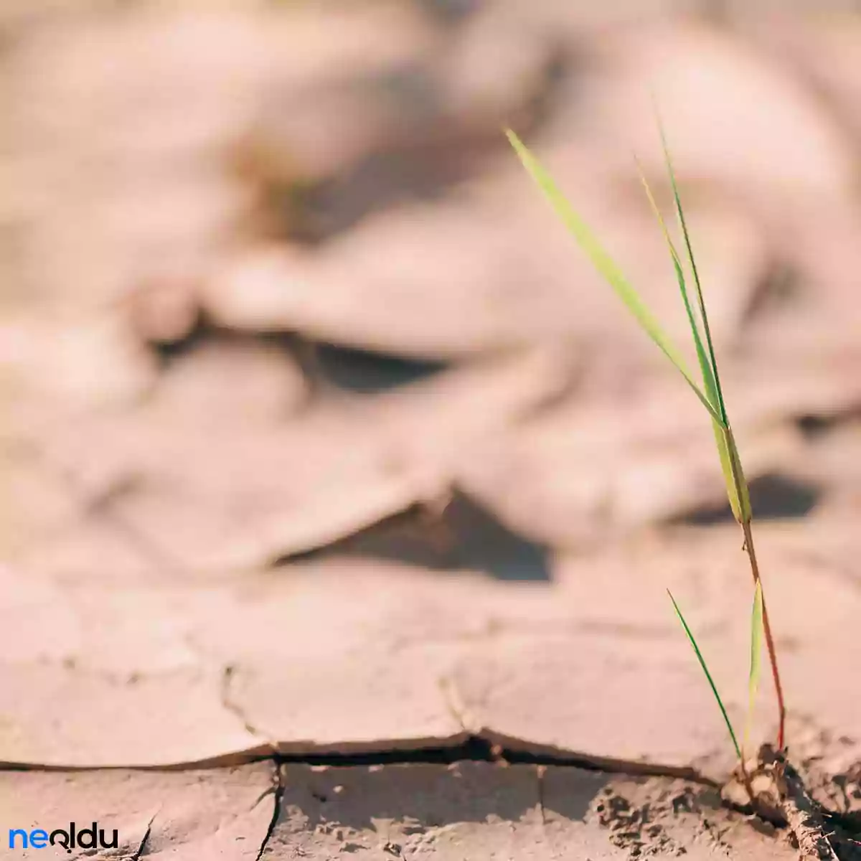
- Along whichever side is longest, how long is the grass blade located at (706, 361)? Reply in plain English.
- I make the grass blade located at (706, 361) about 2.7 inches.
- The length of the green grass sprout located at (673, 354) is what? Reply in plain English.
- I'd guess 4.4 inches.
- If you measured the reddish plant stem with a tape, what would you get along its longest side? Reply in plain English.
- About 1.6 inches.
